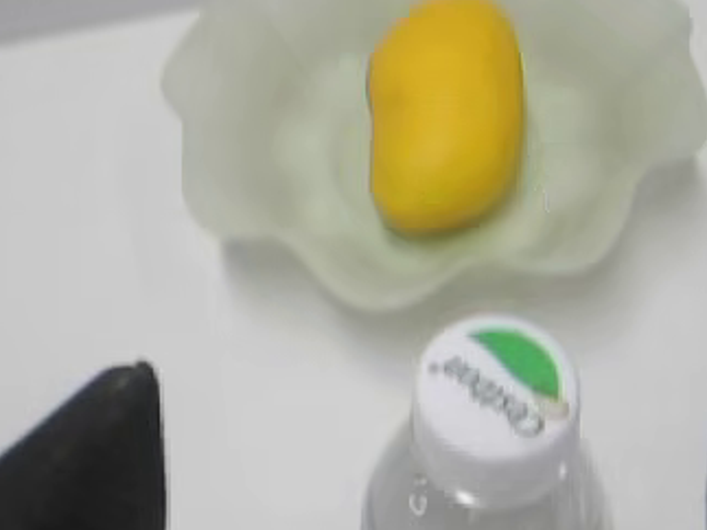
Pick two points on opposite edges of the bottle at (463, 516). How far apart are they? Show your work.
Real size ~ 5.4 cm
Edges: (362, 516), (609, 516)
Size in pixels = 609 - 362 = 247 px
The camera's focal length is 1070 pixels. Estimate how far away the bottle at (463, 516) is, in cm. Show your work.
Depth = focal length * real size / size in pixels = 1070 * 5.4 / 247 = 23.4 cm
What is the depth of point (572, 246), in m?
0.38
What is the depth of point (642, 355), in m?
0.39
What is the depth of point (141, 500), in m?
0.11
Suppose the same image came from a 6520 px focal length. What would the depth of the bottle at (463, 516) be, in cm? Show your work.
Depth = focal length * real size / size in pixels = 6520 * 5.4 / 247 = 142.5 cm
